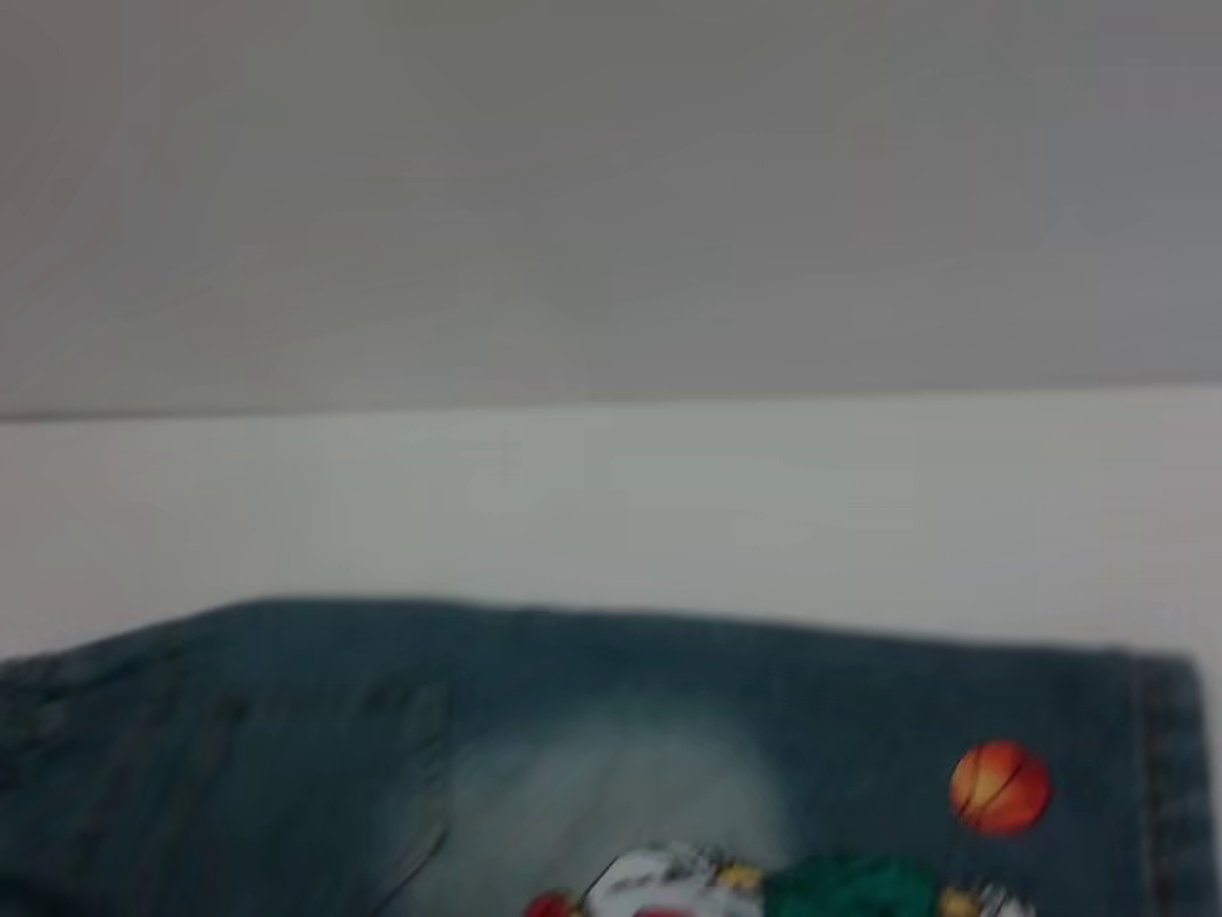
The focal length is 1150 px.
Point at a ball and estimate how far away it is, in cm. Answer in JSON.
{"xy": [999, 782], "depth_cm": 33.7}
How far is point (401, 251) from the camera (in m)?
0.476
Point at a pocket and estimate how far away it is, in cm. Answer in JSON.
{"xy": [302, 803], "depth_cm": 41.4}
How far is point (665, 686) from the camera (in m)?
0.397
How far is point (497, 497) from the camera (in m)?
0.520
